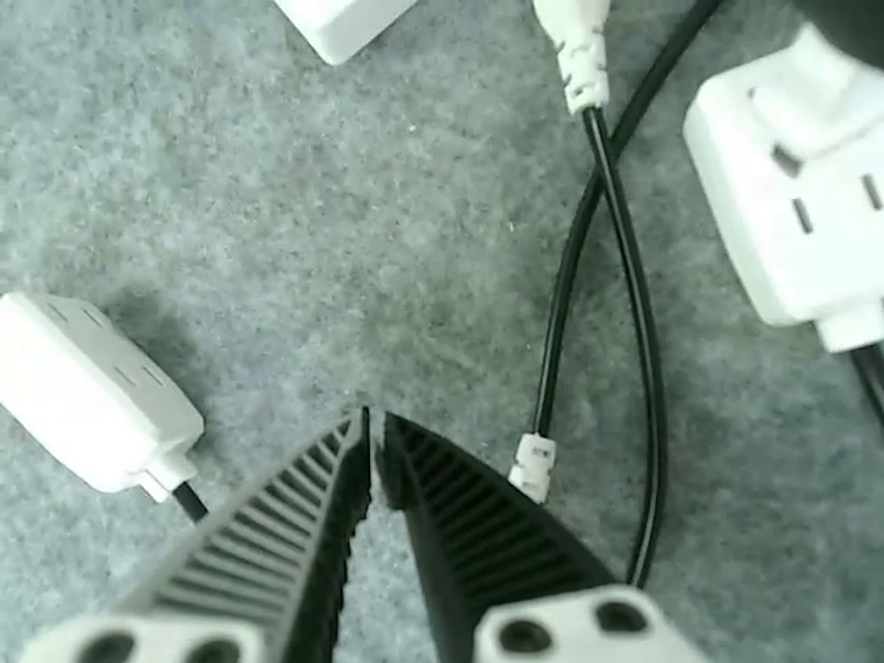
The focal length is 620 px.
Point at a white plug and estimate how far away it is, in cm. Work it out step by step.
Location: (93, 399)
Endpoints: (41, 443), (136, 347)
Size in the image = sqrt((136 - 41)**2 + (443 - 347)**2) = 135 px
Real size ~ 3.1 cm
Depth = focal length * real size / size in the image = 620 * 3.1 / 135 = 14.2 cm
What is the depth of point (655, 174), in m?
0.138
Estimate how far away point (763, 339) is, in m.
0.133
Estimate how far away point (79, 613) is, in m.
0.167
